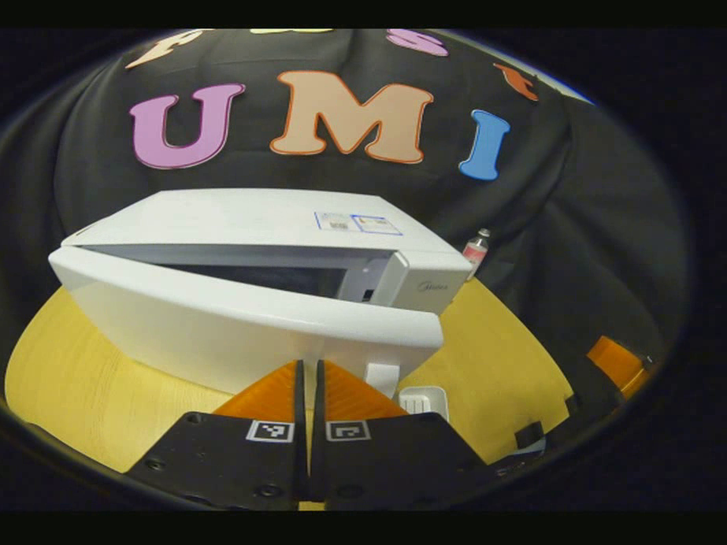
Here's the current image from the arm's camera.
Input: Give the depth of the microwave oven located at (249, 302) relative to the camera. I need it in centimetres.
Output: Roughly 12.2 cm.
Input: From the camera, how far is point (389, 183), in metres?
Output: Roughly 0.590 m.
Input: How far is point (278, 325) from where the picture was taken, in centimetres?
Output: Roughly 12.1 cm.
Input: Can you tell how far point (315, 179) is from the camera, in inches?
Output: Roughly 21.7 in.
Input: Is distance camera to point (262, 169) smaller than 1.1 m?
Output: Yes.
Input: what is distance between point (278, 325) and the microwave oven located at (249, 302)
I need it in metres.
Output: Roughly 0.022 m.
